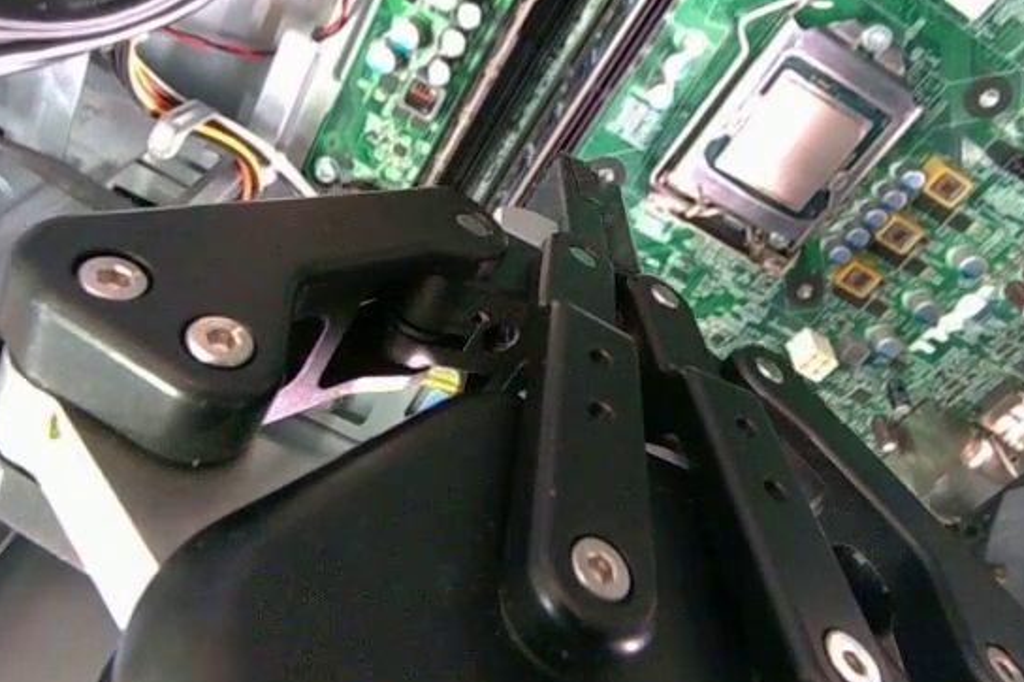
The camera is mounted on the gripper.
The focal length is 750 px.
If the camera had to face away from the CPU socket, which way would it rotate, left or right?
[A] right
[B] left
B
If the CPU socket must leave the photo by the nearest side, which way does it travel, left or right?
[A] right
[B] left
A
